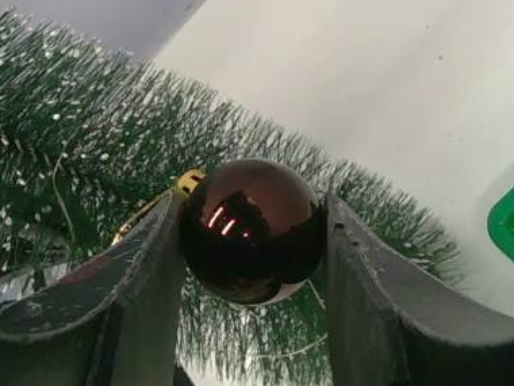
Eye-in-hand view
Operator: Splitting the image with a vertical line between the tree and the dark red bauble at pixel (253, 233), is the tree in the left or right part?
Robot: Left
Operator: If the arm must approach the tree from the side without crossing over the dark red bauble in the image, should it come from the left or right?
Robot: Left
